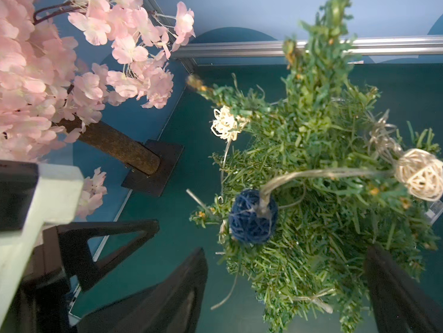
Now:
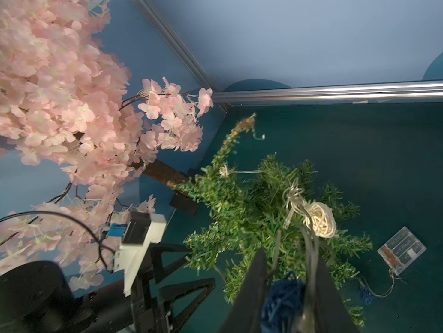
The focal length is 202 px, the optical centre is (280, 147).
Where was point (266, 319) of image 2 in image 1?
moved
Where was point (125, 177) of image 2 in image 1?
[50, 141]
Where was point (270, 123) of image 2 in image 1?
[252, 84]
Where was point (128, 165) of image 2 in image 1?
[54, 123]
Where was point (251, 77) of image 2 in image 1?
[229, 24]
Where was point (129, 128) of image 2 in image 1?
[52, 60]
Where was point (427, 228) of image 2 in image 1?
hidden
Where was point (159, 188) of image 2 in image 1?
[106, 162]
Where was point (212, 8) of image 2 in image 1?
out of view
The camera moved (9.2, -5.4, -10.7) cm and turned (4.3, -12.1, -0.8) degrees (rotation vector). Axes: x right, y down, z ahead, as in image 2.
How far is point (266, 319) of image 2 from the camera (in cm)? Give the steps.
In image 1: it moved, so can't triangulate
Depth ~ 7.5 cm
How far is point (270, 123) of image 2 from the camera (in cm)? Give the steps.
In image 1: (252, 84)
Lens distortion: small, but non-square pixels can throw off triangulation
Depth ~ 79.1 cm
